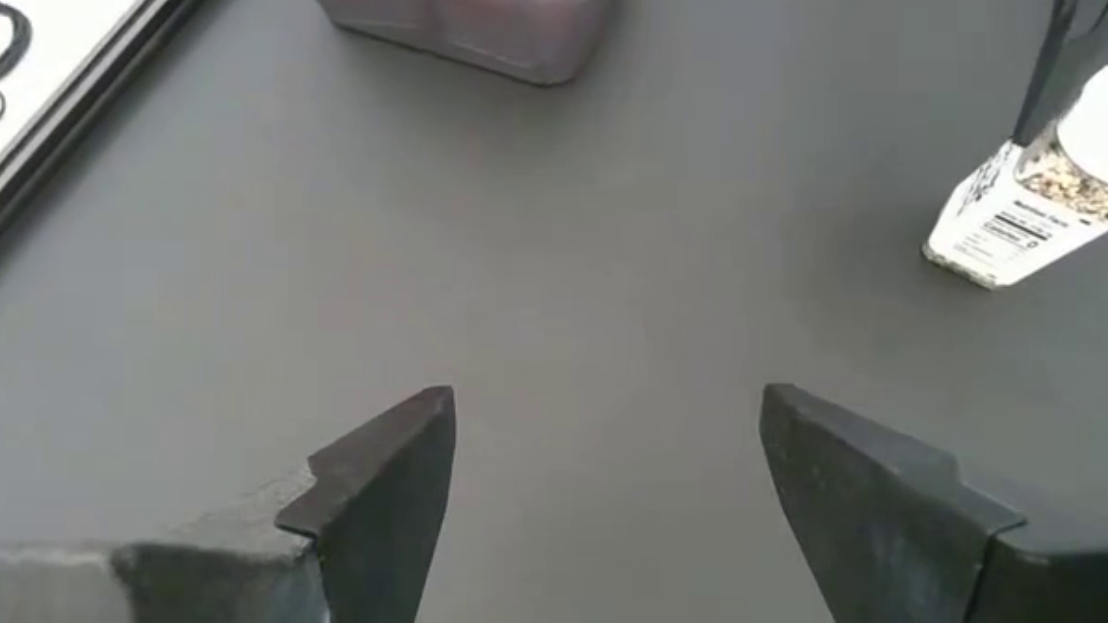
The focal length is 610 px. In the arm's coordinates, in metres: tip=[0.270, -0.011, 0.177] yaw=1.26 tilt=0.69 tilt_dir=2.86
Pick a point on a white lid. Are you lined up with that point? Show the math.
White lid: at (1095, 129)
Spot straight below the gripper: (578, 483)
Gap right in the picture ≈ 0.179 m
Gap up in the picture ≈ 0.110 m
Picture right, in the arm's axes = (cos(yaw), sin(yaw)) = (cos(1.26), sin(1.26)) = (0.306, 0.952)
Picture up, in the arm's axes = (-sin(yaw), cos(yaw)) = (-0.952, 0.306)
Move = gap right * picture right + gap up * picture up = 0.179 * (0.306, 0.952) + 0.110 * (-0.952, 0.306) = (-0.050, 0.204) m
Target = tip + move = (0.270, -0.011) + (-0.050, 0.204) = (0.220, 0.193) m
Distance to move = sqrt((-0.050)^2 + 0.204^2) = 0.210 m
Lined up (within 0.02 m)? 0.210 >= 0.02, so no
